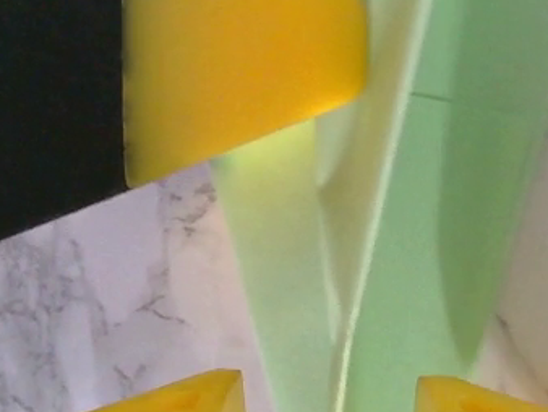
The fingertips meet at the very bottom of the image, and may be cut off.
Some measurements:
> Shift the hand to face the green paper near 376,223: how much over and up or down?
right: 8 mm / up: 15 mm
> Along the line the hand is pointing, how far ahead of the fingertips does the green paper near 376,223 lie?
27 mm
